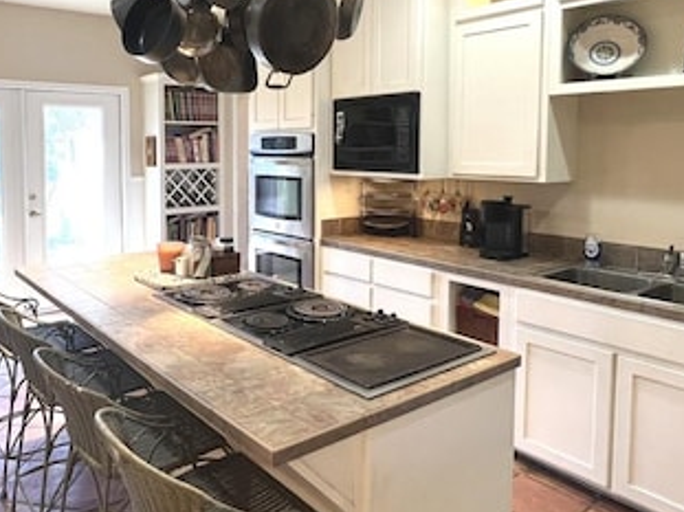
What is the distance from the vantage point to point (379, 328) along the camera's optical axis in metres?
1.93

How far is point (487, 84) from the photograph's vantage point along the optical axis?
3.06 m

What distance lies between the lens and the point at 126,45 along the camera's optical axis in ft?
5.79

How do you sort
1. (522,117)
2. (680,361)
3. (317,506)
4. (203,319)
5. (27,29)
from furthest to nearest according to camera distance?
(27,29), (522,117), (680,361), (203,319), (317,506)

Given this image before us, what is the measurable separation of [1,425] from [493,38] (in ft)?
10.4

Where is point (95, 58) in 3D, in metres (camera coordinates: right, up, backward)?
(-2.11, 1.69, -4.67)

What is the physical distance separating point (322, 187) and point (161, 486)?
255cm

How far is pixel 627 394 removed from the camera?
2.52 metres

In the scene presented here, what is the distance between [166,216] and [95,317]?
304cm

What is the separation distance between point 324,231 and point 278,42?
83.1 inches

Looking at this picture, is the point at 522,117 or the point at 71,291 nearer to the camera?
the point at 71,291

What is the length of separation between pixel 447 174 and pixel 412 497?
81.9 inches

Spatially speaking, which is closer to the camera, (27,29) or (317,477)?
(317,477)

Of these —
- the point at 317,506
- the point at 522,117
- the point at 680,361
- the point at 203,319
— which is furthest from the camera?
the point at 522,117

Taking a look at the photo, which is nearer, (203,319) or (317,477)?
(317,477)

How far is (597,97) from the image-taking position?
3037 mm

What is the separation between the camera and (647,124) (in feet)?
9.56

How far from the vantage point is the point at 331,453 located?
4.98ft

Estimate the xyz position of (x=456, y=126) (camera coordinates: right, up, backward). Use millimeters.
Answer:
(579, 703, -3229)

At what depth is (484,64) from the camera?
3049 mm

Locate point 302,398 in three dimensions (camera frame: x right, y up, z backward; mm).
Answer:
(-104, -320, -1430)

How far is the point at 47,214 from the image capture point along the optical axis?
463 centimetres

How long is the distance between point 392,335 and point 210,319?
1.90 ft
